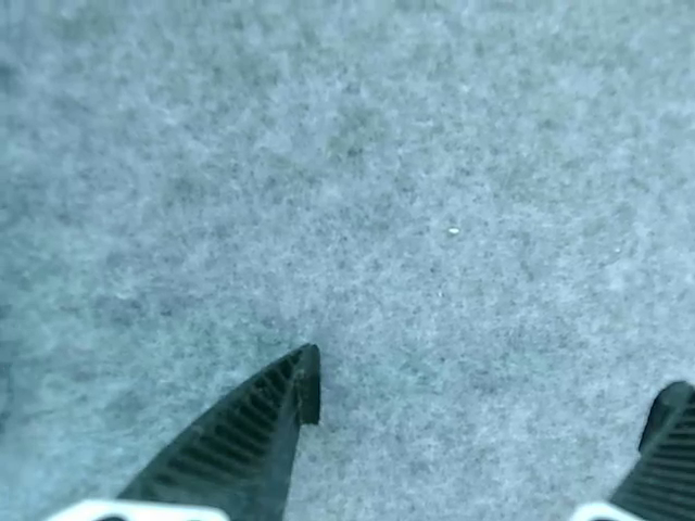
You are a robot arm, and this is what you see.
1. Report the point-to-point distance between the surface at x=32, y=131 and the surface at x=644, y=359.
6.2 inches
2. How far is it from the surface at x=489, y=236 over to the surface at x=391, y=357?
1.5 inches
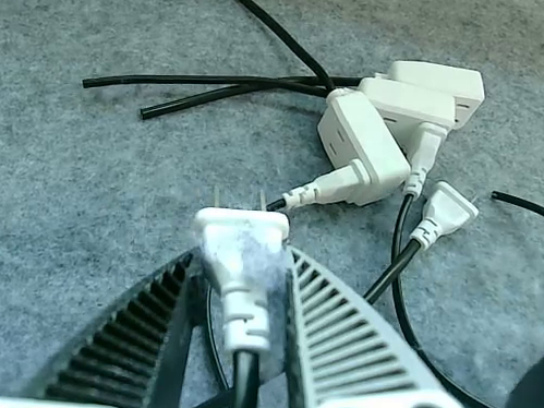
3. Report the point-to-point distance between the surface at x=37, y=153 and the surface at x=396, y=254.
6.4 inches
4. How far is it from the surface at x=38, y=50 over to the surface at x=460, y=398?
9.8 inches
